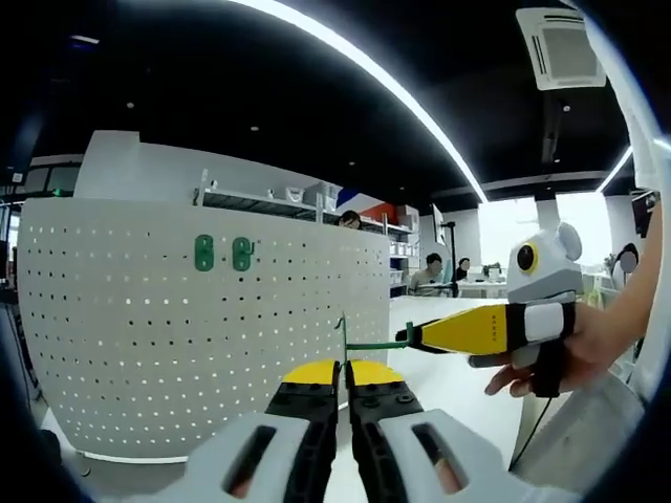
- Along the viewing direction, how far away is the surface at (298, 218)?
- 3252 millimetres
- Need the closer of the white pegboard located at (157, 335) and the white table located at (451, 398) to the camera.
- the white pegboard
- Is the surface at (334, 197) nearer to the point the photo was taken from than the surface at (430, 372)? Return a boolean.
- false
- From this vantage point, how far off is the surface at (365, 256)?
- 450 millimetres
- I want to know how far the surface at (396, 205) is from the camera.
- 5325 millimetres
